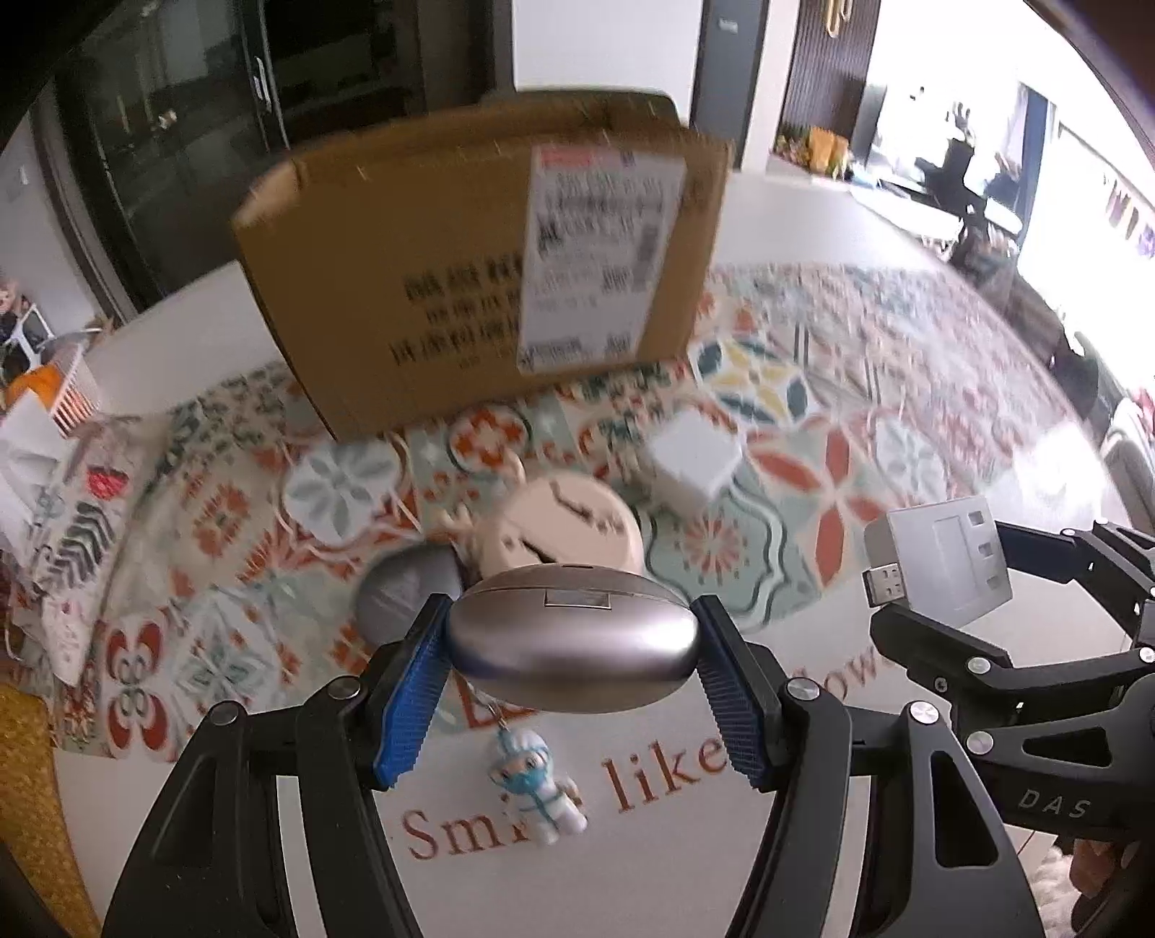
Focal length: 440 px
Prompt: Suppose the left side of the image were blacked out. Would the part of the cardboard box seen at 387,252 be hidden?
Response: Yes.

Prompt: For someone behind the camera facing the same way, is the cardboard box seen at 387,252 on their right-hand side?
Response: No.

